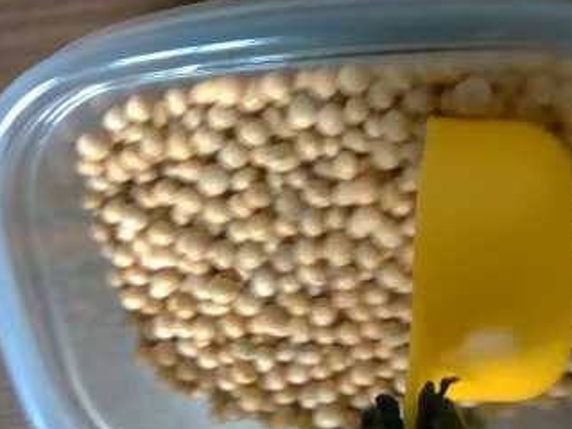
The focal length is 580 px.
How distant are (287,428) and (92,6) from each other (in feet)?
0.45

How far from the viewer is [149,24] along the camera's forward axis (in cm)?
12.2

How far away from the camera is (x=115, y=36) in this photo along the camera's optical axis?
0.402 feet

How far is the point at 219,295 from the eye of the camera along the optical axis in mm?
149

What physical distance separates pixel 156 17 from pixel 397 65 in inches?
1.93

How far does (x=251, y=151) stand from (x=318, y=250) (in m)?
0.03

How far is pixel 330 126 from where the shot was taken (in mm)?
131

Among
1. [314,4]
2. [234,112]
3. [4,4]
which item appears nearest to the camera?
[314,4]

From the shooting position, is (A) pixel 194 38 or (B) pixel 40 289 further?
(B) pixel 40 289

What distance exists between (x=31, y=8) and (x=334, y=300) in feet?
0.43

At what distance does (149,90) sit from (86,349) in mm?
66

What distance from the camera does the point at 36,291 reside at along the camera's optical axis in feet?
0.47

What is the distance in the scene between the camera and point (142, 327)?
163 mm

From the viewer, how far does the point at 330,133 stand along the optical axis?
133mm

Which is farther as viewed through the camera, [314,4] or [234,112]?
[234,112]

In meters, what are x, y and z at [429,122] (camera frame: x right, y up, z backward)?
(0.030, 0.019, -0.119)

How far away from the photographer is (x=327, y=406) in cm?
15.4

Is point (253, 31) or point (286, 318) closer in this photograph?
point (253, 31)

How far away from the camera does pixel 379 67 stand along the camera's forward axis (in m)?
0.12

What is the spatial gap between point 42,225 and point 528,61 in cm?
11.3

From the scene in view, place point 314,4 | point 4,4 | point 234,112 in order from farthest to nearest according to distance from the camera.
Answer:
point 4,4 → point 234,112 → point 314,4

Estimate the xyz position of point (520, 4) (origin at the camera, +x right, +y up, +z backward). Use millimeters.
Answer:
(45, 40, -106)

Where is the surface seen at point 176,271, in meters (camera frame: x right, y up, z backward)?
(-0.027, -0.015, -0.155)
